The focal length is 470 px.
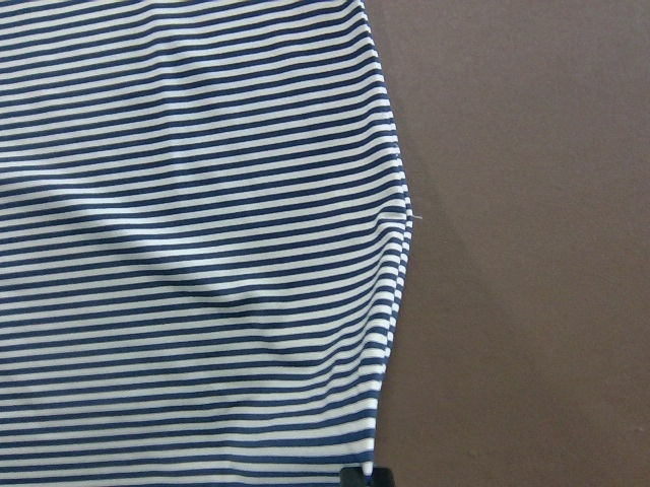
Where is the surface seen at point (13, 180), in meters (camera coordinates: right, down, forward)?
(-0.167, -0.033, 0.250)

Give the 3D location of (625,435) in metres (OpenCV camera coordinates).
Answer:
(0.138, 0.090, 0.216)

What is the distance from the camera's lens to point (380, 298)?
0.697 feet

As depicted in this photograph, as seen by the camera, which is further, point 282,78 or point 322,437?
point 282,78

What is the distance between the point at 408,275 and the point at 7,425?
21.9 centimetres

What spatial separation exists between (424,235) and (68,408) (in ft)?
0.655

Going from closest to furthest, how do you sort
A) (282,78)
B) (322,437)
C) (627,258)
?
(322,437), (627,258), (282,78)

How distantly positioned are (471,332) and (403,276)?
0.042 m

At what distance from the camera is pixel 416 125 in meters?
0.233

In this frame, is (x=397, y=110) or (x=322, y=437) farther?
(x=397, y=110)

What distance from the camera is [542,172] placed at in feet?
0.741

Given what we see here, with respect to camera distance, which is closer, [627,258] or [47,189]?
[627,258]

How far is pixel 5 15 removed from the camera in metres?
0.263

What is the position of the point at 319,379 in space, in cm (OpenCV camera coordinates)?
(-0.3, 6.4, 21.7)

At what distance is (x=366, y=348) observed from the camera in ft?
0.669

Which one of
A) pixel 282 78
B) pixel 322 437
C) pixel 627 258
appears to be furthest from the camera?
pixel 282 78

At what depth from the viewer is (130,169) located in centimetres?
25.1

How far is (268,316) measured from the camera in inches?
9.08

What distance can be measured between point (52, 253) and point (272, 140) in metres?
0.130

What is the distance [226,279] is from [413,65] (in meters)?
0.142

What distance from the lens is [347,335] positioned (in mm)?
219

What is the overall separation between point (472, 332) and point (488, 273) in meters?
0.029

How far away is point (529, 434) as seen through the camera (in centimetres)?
22.0
